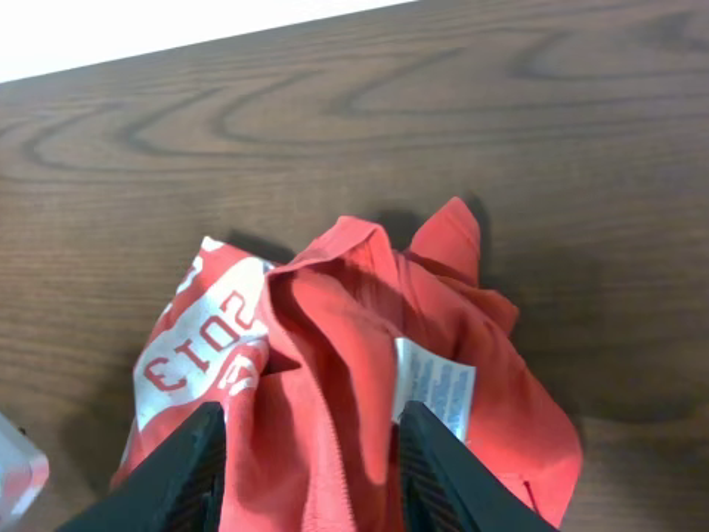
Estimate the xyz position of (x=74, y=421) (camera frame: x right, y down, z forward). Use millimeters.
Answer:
(-191, 107, 311)

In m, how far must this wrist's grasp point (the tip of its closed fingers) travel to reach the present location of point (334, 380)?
0.103

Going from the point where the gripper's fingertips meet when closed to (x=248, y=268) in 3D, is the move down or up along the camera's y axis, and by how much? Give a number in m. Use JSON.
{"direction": "up", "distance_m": 0.033}

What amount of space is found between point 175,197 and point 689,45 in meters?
0.379

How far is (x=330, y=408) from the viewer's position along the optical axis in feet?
0.622

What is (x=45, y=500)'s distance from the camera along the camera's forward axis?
292 millimetres

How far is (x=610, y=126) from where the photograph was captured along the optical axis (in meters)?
0.324

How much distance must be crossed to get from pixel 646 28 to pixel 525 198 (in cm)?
15.9

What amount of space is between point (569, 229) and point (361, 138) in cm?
15.7

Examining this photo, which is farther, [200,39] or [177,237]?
[200,39]

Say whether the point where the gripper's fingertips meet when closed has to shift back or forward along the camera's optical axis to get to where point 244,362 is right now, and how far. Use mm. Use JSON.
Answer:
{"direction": "forward", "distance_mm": 124}

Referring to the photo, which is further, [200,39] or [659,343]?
[200,39]

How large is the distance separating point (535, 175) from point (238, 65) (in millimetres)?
270

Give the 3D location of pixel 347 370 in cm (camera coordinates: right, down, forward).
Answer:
(-0.3, 4.2, 19.6)

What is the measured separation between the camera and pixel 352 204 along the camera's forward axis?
0.338 meters

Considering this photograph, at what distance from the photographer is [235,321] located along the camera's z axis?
278mm

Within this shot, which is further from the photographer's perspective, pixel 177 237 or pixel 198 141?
pixel 198 141

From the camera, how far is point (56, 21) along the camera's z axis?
1.410 feet

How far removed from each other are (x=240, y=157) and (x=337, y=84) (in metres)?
0.098

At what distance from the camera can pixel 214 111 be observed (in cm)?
40.2

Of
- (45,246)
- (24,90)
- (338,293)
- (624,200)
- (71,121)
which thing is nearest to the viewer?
(338,293)

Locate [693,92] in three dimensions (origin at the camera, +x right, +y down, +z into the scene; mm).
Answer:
(215, -111, 322)

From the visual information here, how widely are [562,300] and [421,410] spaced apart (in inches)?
8.74

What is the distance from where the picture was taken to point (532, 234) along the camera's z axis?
11.97 inches

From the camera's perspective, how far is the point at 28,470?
15.5 cm

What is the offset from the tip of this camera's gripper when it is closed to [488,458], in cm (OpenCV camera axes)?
(6.5, 4.8, 11.7)

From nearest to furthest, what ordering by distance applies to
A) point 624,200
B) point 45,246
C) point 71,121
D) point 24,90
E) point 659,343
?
1. point 659,343
2. point 624,200
3. point 45,246
4. point 71,121
5. point 24,90
